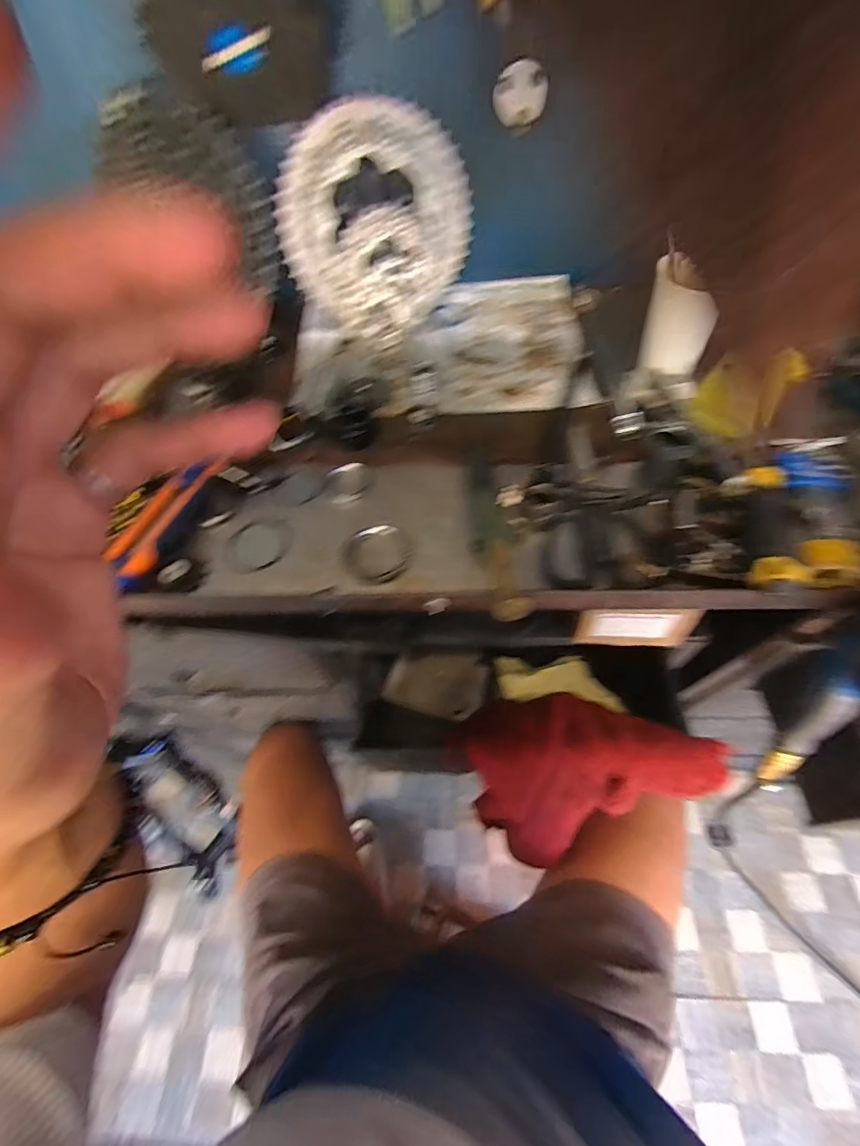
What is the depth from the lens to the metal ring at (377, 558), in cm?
35.5
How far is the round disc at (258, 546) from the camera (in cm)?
37.5
